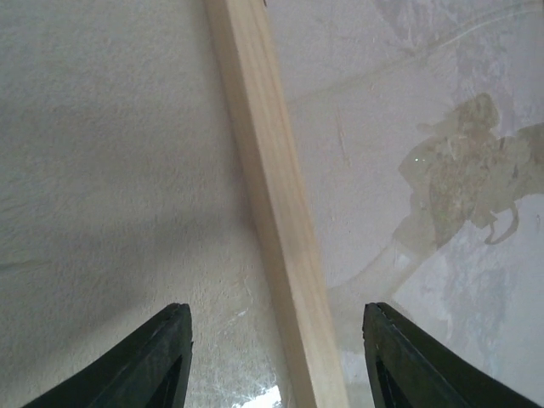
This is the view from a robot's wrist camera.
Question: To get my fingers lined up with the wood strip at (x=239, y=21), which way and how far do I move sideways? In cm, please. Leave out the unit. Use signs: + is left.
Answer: +1.4

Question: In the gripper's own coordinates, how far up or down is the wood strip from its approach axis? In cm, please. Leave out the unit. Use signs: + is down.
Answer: -8.0

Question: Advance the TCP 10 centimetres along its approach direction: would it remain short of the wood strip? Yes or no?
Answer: No

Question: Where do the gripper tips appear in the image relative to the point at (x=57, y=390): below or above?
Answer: Above

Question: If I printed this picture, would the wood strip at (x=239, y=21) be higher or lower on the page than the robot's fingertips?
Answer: Higher

